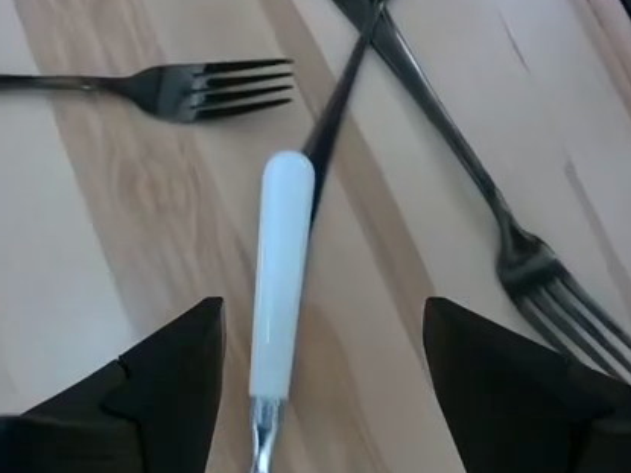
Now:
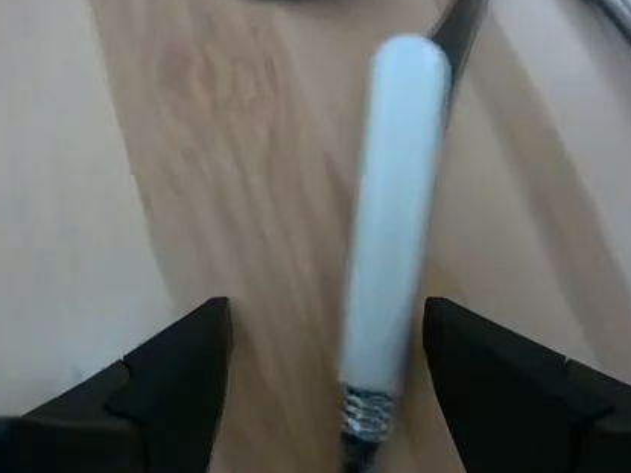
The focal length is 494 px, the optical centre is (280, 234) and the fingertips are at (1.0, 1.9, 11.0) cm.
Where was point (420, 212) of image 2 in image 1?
[298, 279]
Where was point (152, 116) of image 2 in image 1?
[116, 221]
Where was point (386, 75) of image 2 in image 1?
[273, 183]
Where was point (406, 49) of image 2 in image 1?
[286, 164]
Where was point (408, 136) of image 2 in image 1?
[288, 225]
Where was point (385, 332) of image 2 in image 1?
[277, 360]
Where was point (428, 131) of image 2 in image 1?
[302, 221]
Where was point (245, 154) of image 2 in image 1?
[181, 242]
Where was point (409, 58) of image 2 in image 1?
[288, 170]
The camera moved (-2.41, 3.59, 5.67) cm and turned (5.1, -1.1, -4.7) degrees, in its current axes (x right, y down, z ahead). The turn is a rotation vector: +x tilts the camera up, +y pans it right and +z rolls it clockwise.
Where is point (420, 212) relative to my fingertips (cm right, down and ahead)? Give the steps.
Same point in image 1: (298, 279)
Lens distortion: small
Without the rotation = (298, 279) rotated by (-5.1, 1.1, 4.7) degrees = (302, 326)
Disparity in x = 302 - 420 = -118 px
Pixels from centre = 302 - 280 = 22 px
Depth = (focal length × move right - pixels from centre × move ahead) / disparity = (494 × (-2.41) - 22 × 5.67) / (-118) = (-1190.54 - 124.74) / (-118) = -1315.28 / (-118) = 11.1 cm
Right of the camera = (x - centre x) × depth / focal length = (420 - 280) × 11.1 / 494 = 3.1 cm
Down from the camera = (y - centre y) × depth / focal length = (212 - 234) × 11.1 / 494 = -0.5 cm
From the fingertips = (right, down, depth) - fingertips = (3.1, -0.5, 11.1) - (1.0, 1.9, 11.0) = (2.1, -2.4, 0.1) cm
Between the fingers? no
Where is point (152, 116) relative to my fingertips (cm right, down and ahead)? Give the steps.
Same point in image 1: (116, 221)
Lens distortion: small
Without the rotation = (116, 221) rotated by (-5.1, 1.1, 4.7) degrees = (126, 252)
Disparity in y = 252 - 116 = 136 px
Pixels from centre = 252 - 234 = 18 px
Depth = (focal length × move down - pixels from centre × move ahead) / disparity = (494 × 3.59 - 18 × 5.67) / 136 = (1773.46 - 102.06) / 136 = 1671.4 / 136 = 12.3 cm
Right of the camera = (x - centre x) × depth / focal length = (152 - 280) × 12.3 / 494 = -3.2 cm
Down from the camera = (y - centre y) × depth / focal length = (116 - 234) × 12.3 / 494 = -2.9 cm
From the fingertips = (right, down, depth) - fingertips = (-3.2, -2.9, 12.3) - (1.0, 1.9, 11.0) = (-4.2, -4.8, 1.3) cm
Between the fingers? no
